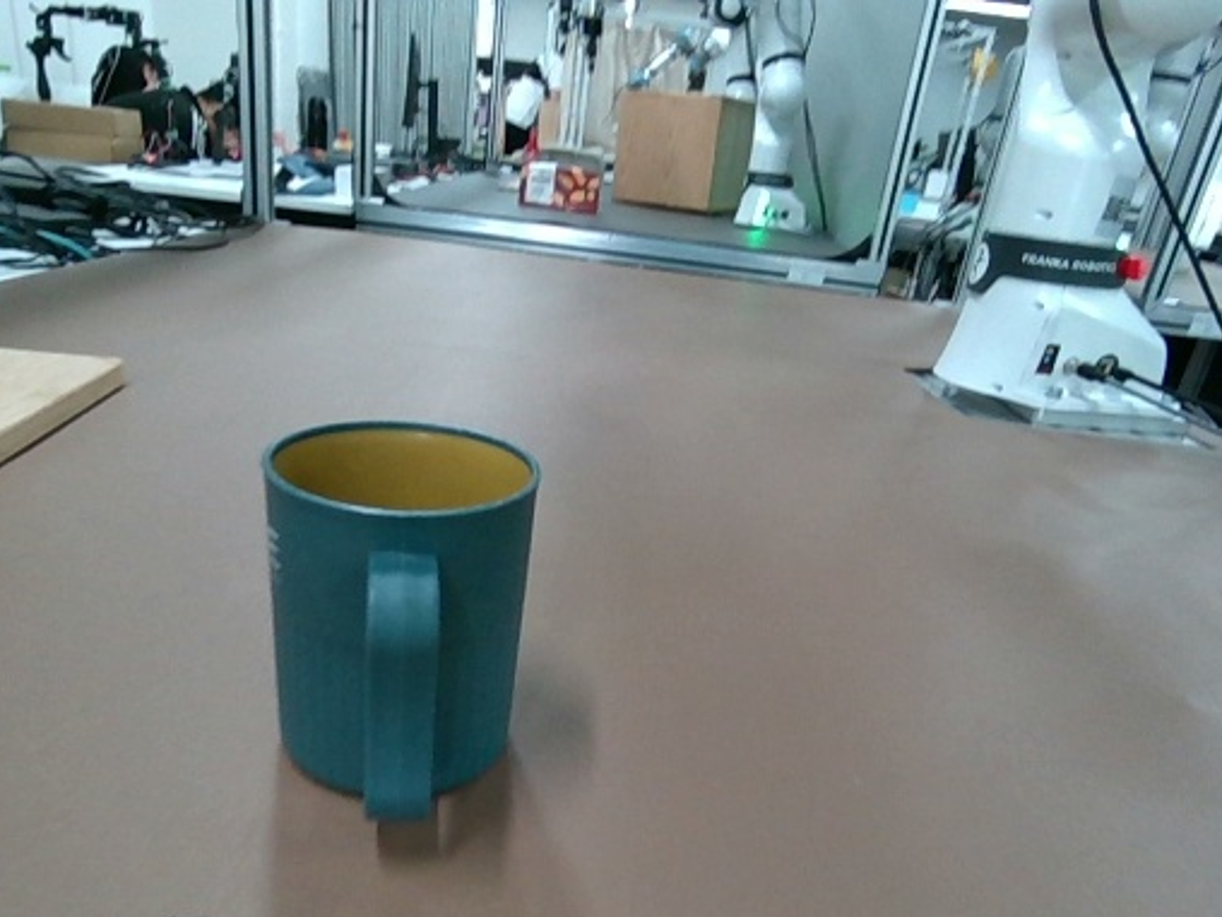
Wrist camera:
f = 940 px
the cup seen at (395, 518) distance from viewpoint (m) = 0.24
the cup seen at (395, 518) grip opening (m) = 0.07
